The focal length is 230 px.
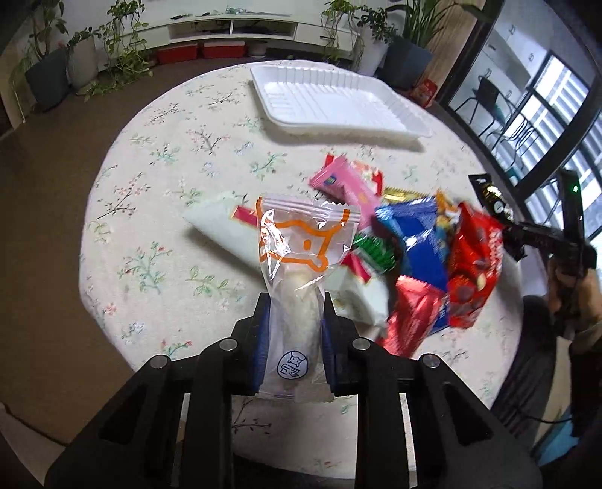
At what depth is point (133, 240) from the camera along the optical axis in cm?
17.7

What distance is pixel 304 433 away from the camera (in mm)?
132

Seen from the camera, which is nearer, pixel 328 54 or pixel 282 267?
pixel 282 267

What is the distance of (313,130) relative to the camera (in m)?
0.291

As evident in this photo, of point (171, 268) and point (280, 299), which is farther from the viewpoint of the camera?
point (171, 268)

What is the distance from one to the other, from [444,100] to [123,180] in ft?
11.823

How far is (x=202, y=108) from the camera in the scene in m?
0.295

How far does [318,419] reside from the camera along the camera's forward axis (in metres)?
0.139

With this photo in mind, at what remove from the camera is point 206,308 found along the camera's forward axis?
0.167m

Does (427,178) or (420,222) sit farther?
(427,178)

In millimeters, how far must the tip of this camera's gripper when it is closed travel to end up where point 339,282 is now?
58

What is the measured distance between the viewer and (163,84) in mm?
1239

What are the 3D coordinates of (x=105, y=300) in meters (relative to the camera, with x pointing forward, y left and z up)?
(0.145, 0.160, -0.050)

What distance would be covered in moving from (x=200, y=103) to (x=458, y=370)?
526 millimetres

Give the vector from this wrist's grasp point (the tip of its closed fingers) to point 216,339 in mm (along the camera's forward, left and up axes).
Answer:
(27, 57, -38)

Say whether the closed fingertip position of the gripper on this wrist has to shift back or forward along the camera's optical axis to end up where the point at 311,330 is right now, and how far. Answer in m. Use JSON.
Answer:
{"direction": "back", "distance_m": 0.030}

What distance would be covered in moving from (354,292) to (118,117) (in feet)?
5.515

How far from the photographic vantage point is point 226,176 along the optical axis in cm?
23.6

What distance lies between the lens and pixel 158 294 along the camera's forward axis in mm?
161

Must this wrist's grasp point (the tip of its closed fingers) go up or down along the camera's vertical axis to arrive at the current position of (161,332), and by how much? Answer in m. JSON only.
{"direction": "down", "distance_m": 0.034}

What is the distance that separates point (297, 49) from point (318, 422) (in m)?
2.619

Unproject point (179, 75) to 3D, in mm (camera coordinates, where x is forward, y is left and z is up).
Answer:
(1333, 912, 1328)

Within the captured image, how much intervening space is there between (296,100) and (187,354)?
16.22 inches

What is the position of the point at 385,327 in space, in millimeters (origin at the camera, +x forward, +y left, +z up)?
(170, -74, -70)

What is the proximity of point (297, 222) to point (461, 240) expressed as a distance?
0.189 meters

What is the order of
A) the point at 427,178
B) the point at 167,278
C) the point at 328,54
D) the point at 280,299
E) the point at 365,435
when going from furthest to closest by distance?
1. the point at 328,54
2. the point at 427,178
3. the point at 167,278
4. the point at 280,299
5. the point at 365,435

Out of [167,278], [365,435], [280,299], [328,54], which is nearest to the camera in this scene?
[365,435]
